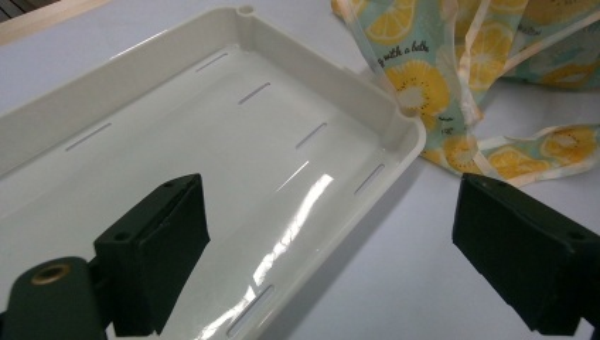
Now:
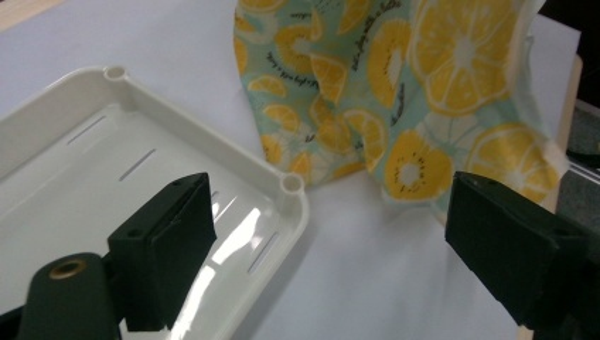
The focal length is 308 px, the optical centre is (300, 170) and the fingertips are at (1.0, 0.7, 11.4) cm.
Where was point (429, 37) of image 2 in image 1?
out of view
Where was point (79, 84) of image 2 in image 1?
[214, 19]
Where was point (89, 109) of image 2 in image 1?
[215, 45]
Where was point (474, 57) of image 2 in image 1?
out of view
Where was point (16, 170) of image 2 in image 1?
[155, 88]
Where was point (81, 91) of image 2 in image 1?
[213, 26]
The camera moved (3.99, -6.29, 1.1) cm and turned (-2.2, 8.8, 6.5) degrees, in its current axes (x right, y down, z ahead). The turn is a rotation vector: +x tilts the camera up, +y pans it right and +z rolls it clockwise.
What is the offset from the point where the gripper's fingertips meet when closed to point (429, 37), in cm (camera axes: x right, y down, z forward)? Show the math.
In image 1: out of view, so can't triangulate
Depth ≈ 13.6 cm
Right of the camera = (x - centre x) × depth / focal length = (429 - 300) × 13.6 / 308 = 5.7 cm
Down from the camera = (y - centre y) × depth / focal length = (37 - 170) × 13.6 / 308 = -5.9 cm
Offset = (right, down, depth) - fingertips = (5.7, -5.9, 13.6) - (1.0, 0.7, 11.4) = (4.7, -6.6, 2.2) cm
Would closing now pinch that exact spot? no
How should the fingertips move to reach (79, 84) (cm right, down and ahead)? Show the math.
In image 1: (214, 19)
Lens distortion: small
Corrected for the turn = (214, 19) rotated by (2.2, -8.8, -6.5) degrees = (139, 8)
Disparity in y = 8 - 84 = -76 px
Pixels from centre = 8 - 170 = -162 px
Depth = (focal length × move down - pixels from centre × move ahead) / disparity = (308 × (-6.29) - (-162) × 1.1) / (-76) = (-1937.32 - (-178.2)) / (-76) = -1759.12 / (-76) = 23.1 cm
Right of the camera ≈ -16.7 cm
Down from the camera ≈ -6.5 cm
Offset = (right, down, depth) - fingertips = (-16.7, -6.5, 23.1) - (1.0, 0.7, 11.4) = (-17.7, -7.2, 11.7) cm
Would closing now pinch that exact spot? no
